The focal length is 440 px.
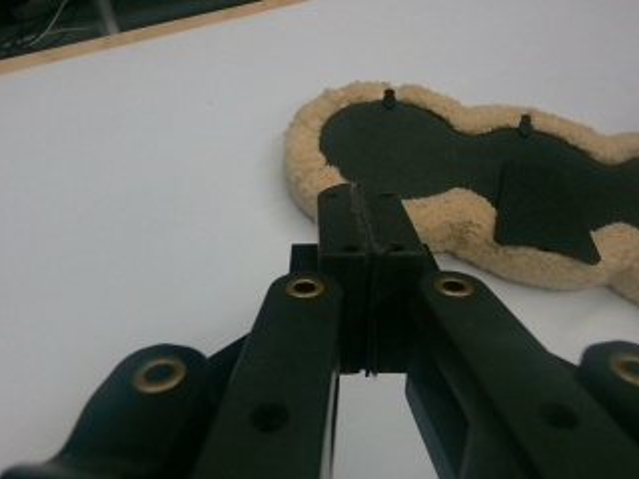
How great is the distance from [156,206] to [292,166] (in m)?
0.08

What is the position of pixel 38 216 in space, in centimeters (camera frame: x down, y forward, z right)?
(-1.3, 24.4, -15.8)

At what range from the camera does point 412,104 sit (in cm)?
28.7

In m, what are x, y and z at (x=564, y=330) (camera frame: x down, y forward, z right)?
(0.047, 0.219, 0.126)

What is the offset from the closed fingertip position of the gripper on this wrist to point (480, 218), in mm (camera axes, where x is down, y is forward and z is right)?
(-6, 119, 78)

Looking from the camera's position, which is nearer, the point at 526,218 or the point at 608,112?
the point at 526,218

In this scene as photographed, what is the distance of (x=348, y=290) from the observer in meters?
0.09

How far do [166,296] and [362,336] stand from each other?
0.15 m

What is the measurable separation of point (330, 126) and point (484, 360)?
0.738 ft

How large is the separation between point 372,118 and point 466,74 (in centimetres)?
14.2

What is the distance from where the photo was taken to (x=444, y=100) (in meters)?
0.29

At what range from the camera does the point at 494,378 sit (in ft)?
0.19

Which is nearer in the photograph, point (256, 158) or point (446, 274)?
point (446, 274)

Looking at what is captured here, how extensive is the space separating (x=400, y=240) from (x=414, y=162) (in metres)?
0.17

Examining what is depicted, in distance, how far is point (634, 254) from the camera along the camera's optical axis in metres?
0.22

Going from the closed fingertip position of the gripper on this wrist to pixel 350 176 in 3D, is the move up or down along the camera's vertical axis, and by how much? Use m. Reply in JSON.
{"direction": "up", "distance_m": 0.030}

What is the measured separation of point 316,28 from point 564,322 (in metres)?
0.32

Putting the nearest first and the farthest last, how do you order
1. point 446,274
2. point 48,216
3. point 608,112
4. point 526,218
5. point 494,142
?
point 446,274, point 526,218, point 48,216, point 494,142, point 608,112

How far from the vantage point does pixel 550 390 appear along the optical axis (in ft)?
0.18

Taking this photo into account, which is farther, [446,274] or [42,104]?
[42,104]

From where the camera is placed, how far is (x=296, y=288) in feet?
0.26

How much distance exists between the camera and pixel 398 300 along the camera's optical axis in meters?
0.09

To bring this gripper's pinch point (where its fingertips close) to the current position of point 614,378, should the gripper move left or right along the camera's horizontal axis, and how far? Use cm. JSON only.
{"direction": "right", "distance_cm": 3.4}

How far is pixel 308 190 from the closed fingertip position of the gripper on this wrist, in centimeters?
13.3

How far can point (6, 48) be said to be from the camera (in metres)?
1.44

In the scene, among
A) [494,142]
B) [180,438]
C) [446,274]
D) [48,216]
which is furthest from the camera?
[494,142]

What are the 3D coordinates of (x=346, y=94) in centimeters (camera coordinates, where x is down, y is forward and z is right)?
(-9.6, 28.6, 1.8)
